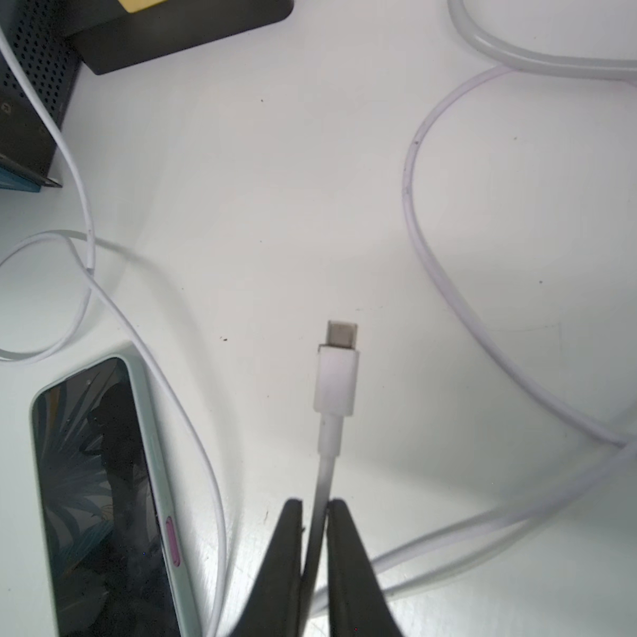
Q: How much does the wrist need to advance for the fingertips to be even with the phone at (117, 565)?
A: Close to 1.7 inches.
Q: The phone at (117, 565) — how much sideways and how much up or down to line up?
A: Correction is 3.9 inches to the left and 3.8 inches down.
